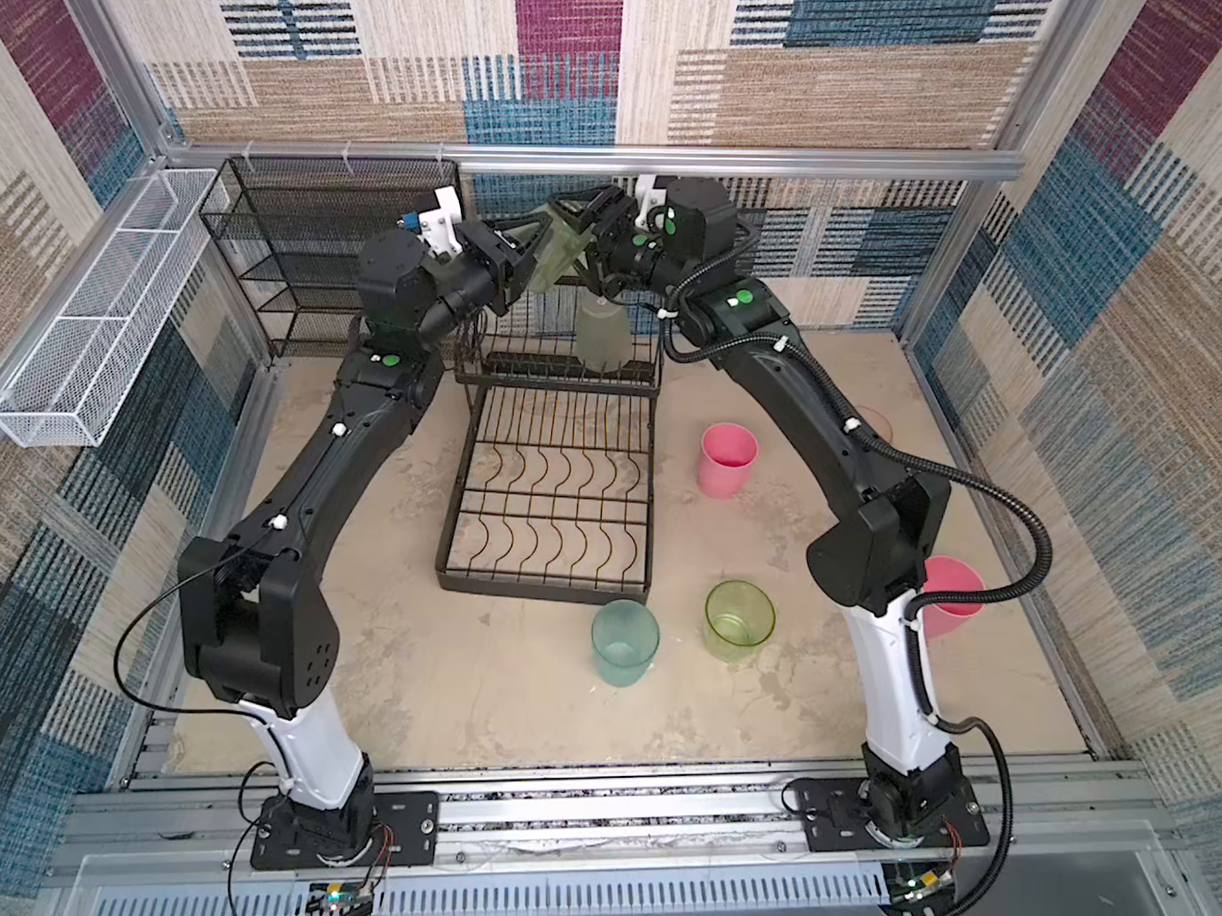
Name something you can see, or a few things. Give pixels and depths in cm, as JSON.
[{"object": "black two-tier dish rack", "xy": [552, 484], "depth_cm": 101.5}, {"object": "white wire mesh basket", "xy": [74, 381], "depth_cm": 72.1}, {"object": "opaque pink cup", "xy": [726, 464], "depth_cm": 93.4}, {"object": "black mesh shelf rack", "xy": [284, 235], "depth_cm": 108.5}]
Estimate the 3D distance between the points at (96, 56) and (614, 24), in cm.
64.2
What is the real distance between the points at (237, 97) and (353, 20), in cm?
20.5
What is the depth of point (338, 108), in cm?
92.2
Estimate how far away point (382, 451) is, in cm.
58.7
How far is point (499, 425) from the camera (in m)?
1.084
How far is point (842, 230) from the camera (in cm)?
111.6
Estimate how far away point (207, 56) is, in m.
0.862
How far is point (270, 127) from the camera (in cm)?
94.3
